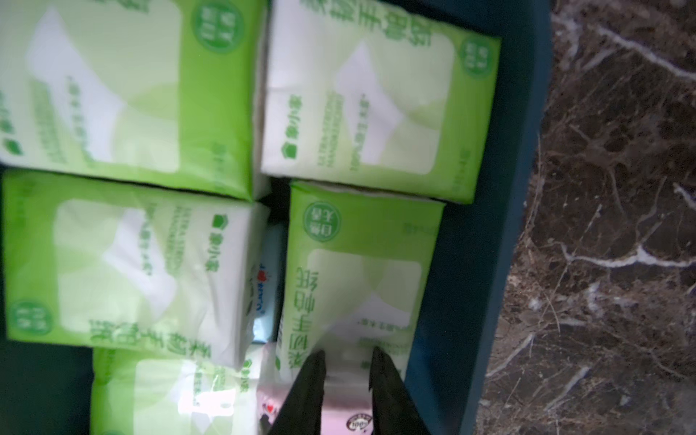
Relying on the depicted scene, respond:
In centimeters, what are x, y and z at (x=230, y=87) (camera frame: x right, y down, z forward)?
(-3.0, -3.3, 6.3)

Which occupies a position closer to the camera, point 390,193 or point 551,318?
point 390,193

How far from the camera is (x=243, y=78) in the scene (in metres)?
0.06

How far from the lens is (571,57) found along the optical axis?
14.2 centimetres

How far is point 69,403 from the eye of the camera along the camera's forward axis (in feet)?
0.33

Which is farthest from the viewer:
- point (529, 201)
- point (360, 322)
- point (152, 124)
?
point (529, 201)

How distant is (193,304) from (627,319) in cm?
26.7

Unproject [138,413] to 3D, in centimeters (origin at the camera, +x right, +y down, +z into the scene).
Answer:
(-9.1, 7.8, 10.7)

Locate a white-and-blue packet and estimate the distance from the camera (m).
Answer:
[269,286], 0.103 m

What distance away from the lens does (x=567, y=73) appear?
0.468 ft

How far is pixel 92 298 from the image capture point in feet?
0.24

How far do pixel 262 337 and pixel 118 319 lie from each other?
2.04 inches

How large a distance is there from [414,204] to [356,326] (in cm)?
4.4

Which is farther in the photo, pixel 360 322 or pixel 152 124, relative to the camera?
pixel 360 322

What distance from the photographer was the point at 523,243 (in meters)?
0.15

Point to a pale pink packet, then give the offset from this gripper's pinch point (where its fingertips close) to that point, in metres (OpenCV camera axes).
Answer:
(346, 410), offset (0.000, 0.018, 0.001)

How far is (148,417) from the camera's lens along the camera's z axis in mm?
108

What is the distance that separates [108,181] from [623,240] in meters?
0.27

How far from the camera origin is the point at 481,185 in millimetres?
86
